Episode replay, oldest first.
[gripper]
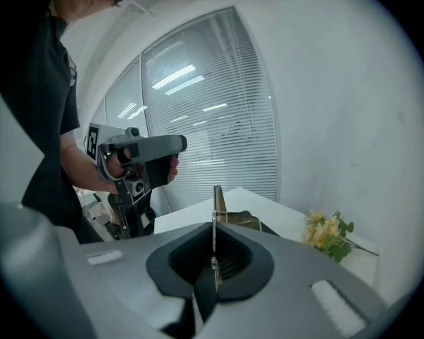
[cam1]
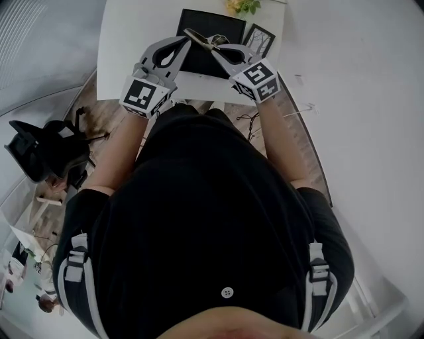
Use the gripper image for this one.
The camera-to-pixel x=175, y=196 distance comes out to 109.6cm.
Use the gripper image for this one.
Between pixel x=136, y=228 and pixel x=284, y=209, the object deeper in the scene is pixel x=136, y=228.
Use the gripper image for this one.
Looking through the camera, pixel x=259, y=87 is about 53.1cm away.
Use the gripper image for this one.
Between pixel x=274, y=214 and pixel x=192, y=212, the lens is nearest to pixel x=274, y=214.
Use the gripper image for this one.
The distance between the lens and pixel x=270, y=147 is 64.1cm.
